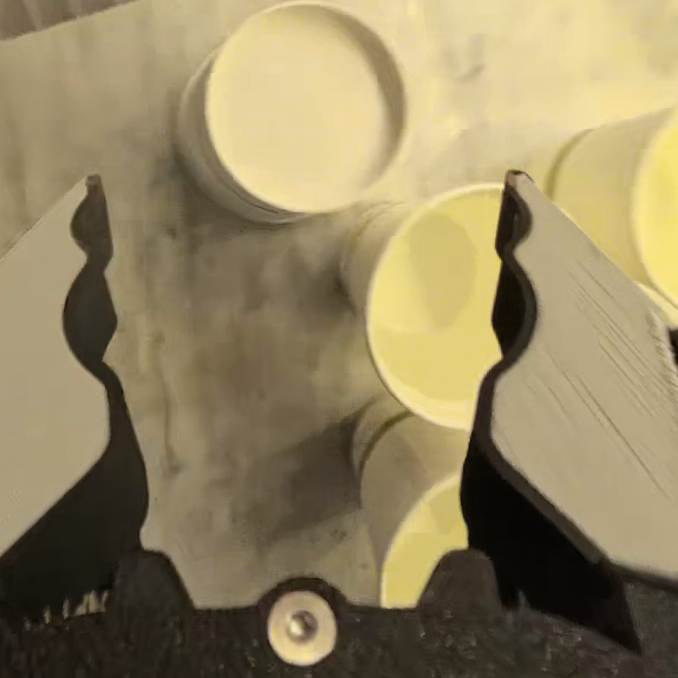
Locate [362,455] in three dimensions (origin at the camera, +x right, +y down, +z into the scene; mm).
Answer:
(10, 53, 317)

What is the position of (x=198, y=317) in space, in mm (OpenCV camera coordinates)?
(-73, -14, 311)

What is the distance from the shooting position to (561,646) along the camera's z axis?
0.057m

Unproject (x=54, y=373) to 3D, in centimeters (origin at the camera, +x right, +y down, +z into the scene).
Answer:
(-3.8, 0.4, 8.1)

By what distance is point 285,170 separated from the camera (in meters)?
0.180

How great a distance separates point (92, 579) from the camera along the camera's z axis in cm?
7.5

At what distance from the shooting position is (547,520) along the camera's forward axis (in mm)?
70

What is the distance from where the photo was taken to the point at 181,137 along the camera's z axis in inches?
10.58

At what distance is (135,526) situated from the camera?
80 millimetres

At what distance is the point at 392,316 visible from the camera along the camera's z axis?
231 mm

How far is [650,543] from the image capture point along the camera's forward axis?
0.225 ft

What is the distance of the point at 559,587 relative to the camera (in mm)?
73
